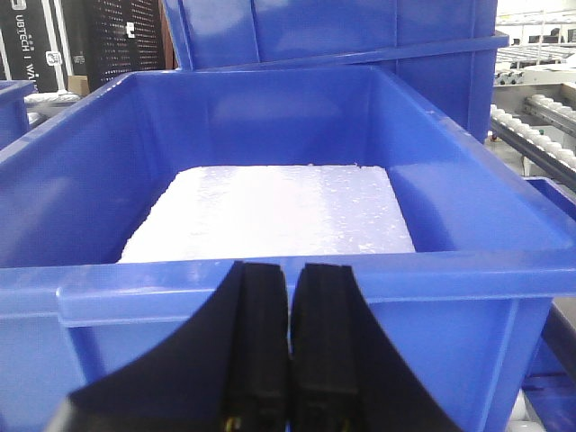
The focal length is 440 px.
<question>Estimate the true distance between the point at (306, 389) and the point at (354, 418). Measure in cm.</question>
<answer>0.9 centimeters.</answer>
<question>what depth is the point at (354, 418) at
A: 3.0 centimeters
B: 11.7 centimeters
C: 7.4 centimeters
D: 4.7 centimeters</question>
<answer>C: 7.4 centimeters</answer>
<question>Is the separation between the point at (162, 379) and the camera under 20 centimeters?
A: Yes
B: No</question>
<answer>A: Yes</answer>
